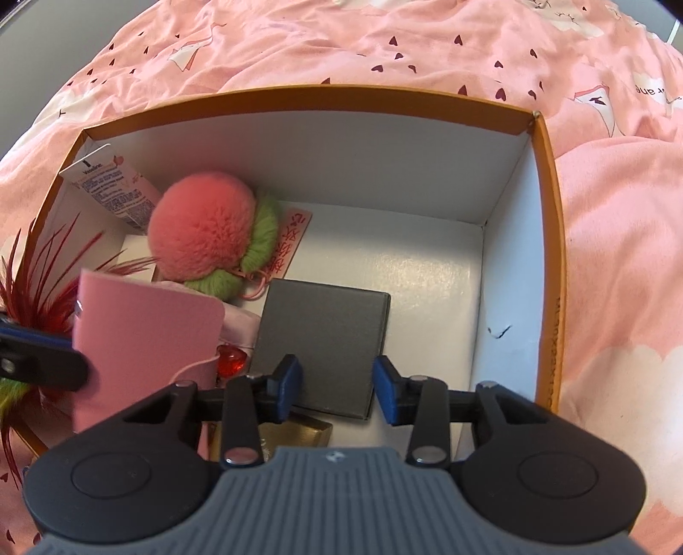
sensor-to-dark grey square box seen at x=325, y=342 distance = 17.6cm
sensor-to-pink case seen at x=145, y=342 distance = 12.9cm
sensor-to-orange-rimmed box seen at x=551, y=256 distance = 9.9cm
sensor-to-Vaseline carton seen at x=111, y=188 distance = 18.5cm
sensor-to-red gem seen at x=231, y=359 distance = 17.6cm
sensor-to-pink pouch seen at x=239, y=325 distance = 18.5cm
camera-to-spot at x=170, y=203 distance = 18.5cm
